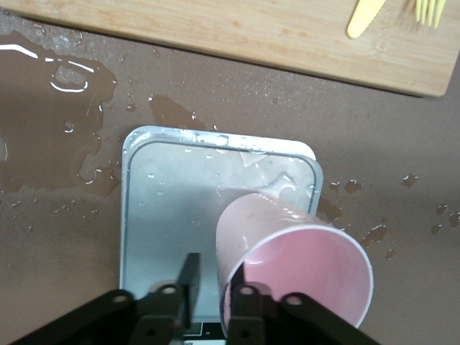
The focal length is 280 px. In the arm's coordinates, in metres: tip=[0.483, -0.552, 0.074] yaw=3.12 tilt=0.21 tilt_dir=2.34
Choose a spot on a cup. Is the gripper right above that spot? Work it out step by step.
Cup: pixel (302, 267)
Going straight down, the gripper lands at: (209, 245)
Gap right in the image ~ 0.062 m
Gap up in the image ~ -0.010 m
Image right, in the arm's axes = (cos(yaw), sin(yaw)) = (cos(3.12), sin(3.12)) = (-1.000, 0.022)
Image up, in the arm's axes = (-sin(yaw), cos(yaw)) = (-0.022, -1.000)
Move = gap right * image right + gap up * image up = 0.062 * (-1.000, 0.022) + (-0.010) * (-0.022, -1.000) = (-0.062, 0.011) m
New position = tip + move = (0.483, -0.552) + (-0.062, 0.011) = (0.421, -0.541) m
Distance to move = sqrt((-0.062)**2 + 0.011**2) = 0.063 m
Lined up (within 0.02 m)? 0.063 >= 0.02, so no
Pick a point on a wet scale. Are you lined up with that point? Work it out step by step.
Wet scale: pixel (173, 208)
Going straight down, the gripper lands at: (209, 245)
Gap right in the image ~ -0.025 m
Gap up in the image ~ 0.031 m
Image right, in the arm's axes = (cos(yaw), sin(yaw)) = (cos(3.12), sin(3.12)) = (-1.000, 0.022)
Image up, in the arm's axes = (-sin(yaw), cos(yaw)) = (-0.022, -1.000)
Move = gap right * image right + gap up * image up = -0.025 * (-1.000, 0.022) + 0.031 * (-0.022, -1.000) = (0.024, -0.032) m
New position = tip + move = (0.483, -0.552) + (0.024, -0.032) = (0.507, -0.584) m
Distance to move = sqrt(0.024**2 + (-0.032)**2) = 0.040 m
Lined up (within 0.02 m)? 0.040 >= 0.02, so no
